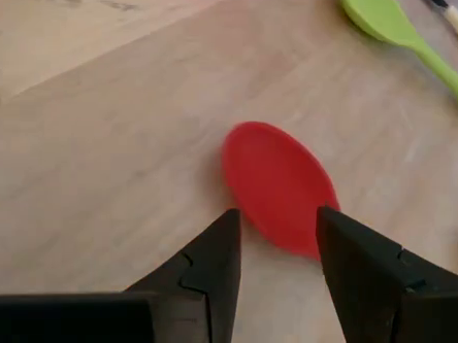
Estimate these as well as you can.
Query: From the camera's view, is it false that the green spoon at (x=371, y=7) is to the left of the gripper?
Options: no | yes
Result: yes
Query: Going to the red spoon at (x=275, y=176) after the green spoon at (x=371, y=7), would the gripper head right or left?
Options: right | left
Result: left
